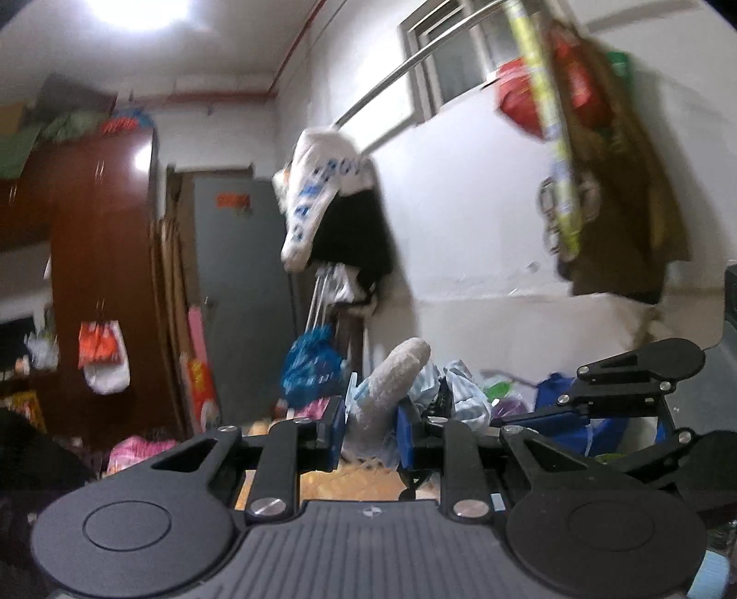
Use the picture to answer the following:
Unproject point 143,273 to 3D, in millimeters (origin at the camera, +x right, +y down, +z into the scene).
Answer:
(-1479, -361, 1888)

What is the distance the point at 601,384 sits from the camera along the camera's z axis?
161mm

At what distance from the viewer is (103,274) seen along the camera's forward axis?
5.711 feet

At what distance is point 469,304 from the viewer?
111.0 centimetres

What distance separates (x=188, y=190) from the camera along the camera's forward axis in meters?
2.346

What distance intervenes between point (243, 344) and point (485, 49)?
97.24 inches

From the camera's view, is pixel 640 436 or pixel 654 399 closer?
pixel 654 399

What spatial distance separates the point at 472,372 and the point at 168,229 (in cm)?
244.9

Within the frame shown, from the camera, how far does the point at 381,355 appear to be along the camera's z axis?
5.377 feet

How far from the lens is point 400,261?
1.409 meters

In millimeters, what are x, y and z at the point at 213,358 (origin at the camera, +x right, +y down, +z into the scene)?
(-1194, 231, 2443)

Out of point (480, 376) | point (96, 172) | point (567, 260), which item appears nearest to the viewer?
point (567, 260)

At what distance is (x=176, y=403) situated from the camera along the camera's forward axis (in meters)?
2.082

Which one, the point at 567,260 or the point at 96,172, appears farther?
the point at 96,172

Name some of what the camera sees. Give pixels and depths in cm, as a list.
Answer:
- grey door (243, 295): 256.0 cm
- wardrobe (96, 276): 171.4 cm
- hanging jacket (332, 207): 128.0 cm

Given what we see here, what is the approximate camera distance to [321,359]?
1.637 meters

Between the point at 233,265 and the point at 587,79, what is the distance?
8.299 ft

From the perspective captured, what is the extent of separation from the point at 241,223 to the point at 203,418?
4.984 feet
